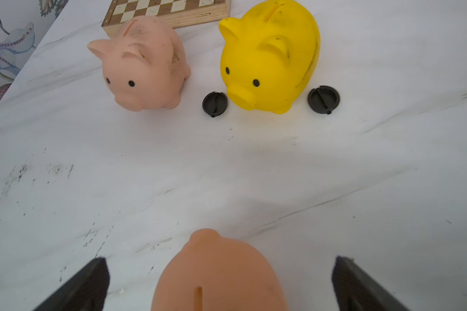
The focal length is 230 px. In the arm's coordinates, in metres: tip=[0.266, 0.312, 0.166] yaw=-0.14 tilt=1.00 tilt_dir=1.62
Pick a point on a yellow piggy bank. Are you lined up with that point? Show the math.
Yellow piggy bank: pixel (273, 40)
Where the gripper would land if lowered straight down: (245, 276)
Gap right in the image ≈ 0.035 m
Gap up in the image ≈ 0.173 m
Image right, in the arm's axes = (cos(yaw), sin(yaw)) = (cos(-0.14), sin(-0.14)) = (0.990, -0.140)
Image up, in the arm's axes = (-sin(yaw), cos(yaw)) = (0.140, 0.990)
Move = gap right × image right + gap up × image up = 0.035 × (0.990, -0.140) + 0.173 × (0.140, 0.990) = (0.059, 0.166) m
New position = tip + move = (0.266, 0.312) + (0.059, 0.166) = (0.325, 0.478) m
Distance to move = √(0.059² + 0.166²) = 0.176 m
Lined up (within 0.02 m)? 0.176 ≥ 0.02, so no
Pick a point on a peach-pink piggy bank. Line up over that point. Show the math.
Peach-pink piggy bank: pixel (146, 70)
Where the gripper would land if lowered straight down: (245, 276)
Gap right in the image ≈ -0.107 m
Gap up in the image ≈ 0.195 m
Image right, in the arm's axes = (cos(yaw), sin(yaw)) = (cos(-0.14), sin(-0.14)) = (0.990, -0.140)
Image up, in the arm's axes = (-sin(yaw), cos(yaw)) = (0.140, 0.990)
Move = gap right × image right + gap up × image up = -0.107 × (0.990, -0.140) + 0.195 × (0.140, 0.990) = (-0.079, 0.208) m
New position = tip + move = (0.266, 0.312) + (-0.079, 0.208) = (0.187, 0.520) m
Distance to move = √((-0.079)² + 0.208²) = 0.222 m
Lined up to begin with (within 0.02 m)? 0.222 ≥ 0.02, so no
